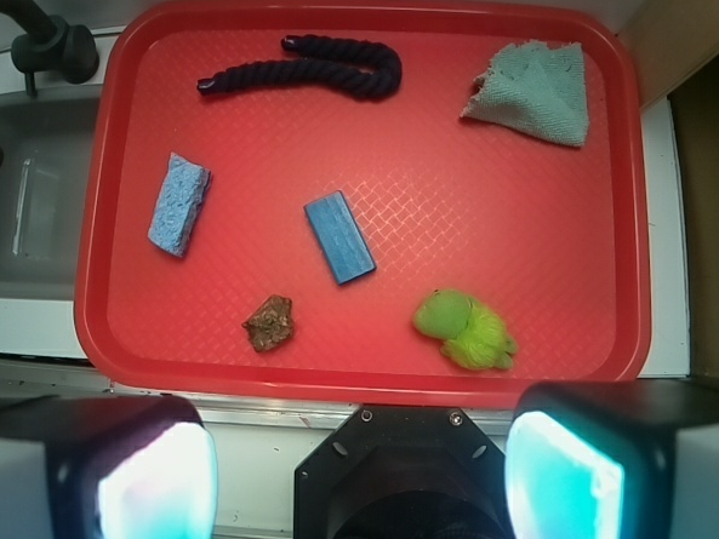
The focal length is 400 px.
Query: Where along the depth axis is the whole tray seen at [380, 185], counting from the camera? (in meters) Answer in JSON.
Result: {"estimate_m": 0.303}
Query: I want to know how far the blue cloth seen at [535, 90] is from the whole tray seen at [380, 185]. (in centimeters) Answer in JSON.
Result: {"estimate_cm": 13.7}
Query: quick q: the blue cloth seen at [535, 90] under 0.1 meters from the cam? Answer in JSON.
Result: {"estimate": false}
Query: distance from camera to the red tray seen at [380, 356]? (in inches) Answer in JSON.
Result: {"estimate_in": 11.4}
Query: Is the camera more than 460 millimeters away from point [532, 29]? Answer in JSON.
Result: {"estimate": false}
